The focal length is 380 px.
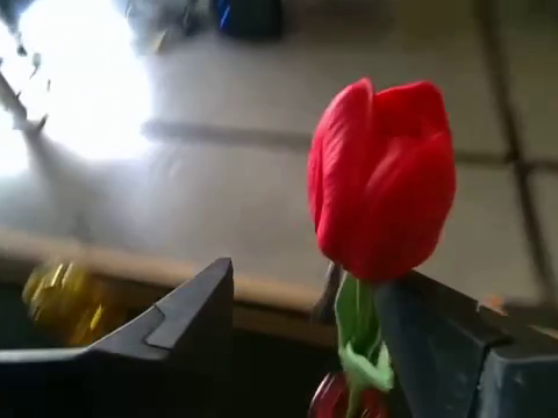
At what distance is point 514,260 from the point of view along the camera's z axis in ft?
4.69

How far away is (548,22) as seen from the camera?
2.62 m

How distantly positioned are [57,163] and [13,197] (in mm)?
286

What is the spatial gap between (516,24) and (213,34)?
2191mm

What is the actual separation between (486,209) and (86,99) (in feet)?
7.99

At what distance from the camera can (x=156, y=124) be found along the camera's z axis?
7.253 feet

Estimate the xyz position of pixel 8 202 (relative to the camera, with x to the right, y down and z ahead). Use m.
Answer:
(-1.369, -0.033, 1.888)

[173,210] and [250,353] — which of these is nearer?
[250,353]

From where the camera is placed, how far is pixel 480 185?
1.70m

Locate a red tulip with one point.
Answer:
(383, 174)

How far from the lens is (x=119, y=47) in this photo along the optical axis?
2.93m

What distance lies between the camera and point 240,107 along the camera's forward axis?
2241 millimetres

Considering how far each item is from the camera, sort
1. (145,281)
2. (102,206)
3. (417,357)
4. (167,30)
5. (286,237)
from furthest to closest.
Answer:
(167,30) → (102,206) → (286,237) → (145,281) → (417,357)

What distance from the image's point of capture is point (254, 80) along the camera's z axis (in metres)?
2.42

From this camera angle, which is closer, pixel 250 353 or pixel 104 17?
pixel 250 353

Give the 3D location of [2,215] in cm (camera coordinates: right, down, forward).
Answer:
(-135.5, 3.1, 183.0)

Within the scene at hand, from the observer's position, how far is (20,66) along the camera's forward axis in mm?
2808

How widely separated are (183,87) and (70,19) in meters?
1.84
